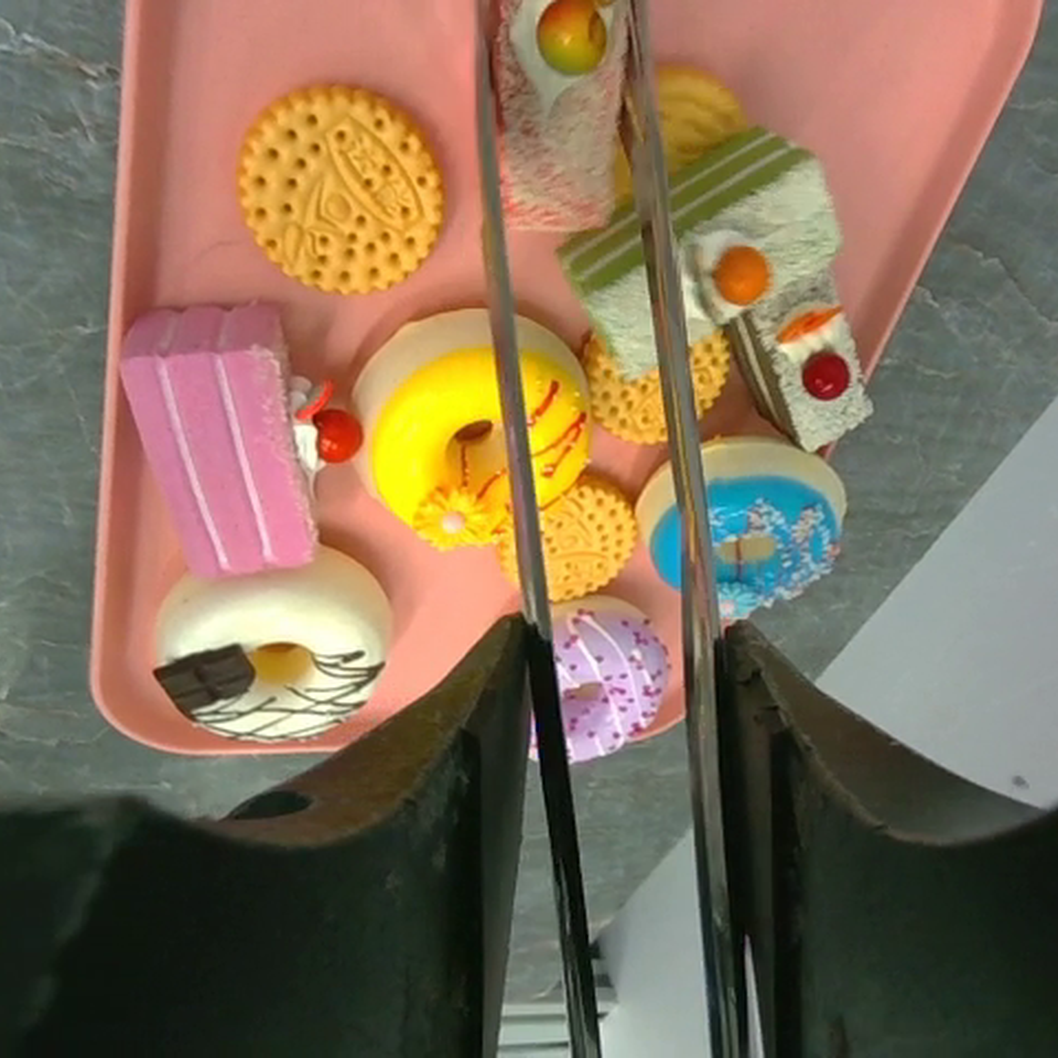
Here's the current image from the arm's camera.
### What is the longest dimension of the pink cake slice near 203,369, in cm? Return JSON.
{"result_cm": 7.0}

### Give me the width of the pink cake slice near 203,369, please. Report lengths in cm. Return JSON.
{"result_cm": 3.4}

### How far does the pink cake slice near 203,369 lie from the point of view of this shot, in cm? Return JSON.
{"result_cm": 19.7}

